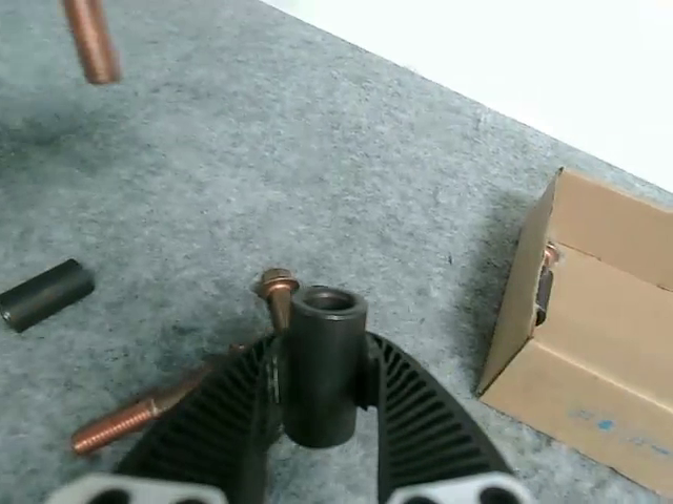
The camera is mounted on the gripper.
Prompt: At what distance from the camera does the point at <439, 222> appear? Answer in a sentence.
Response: Along the camera's viewing axis, the point at <439, 222> is 31.6 centimeters out.

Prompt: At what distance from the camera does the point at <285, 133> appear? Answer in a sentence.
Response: Along the camera's viewing axis, the point at <285, 133> is 34.5 centimeters out.

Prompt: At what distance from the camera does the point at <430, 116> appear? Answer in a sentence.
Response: Along the camera's viewing axis, the point at <430, 116> is 41.3 centimeters out.

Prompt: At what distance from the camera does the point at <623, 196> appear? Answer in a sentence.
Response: Along the camera's viewing axis, the point at <623, 196> is 29.0 centimeters out.

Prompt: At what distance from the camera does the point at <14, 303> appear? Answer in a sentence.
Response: Along the camera's viewing axis, the point at <14, 303> is 19.5 centimeters out.

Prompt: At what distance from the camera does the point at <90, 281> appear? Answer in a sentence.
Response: Along the camera's viewing axis, the point at <90, 281> is 21.6 centimeters out.

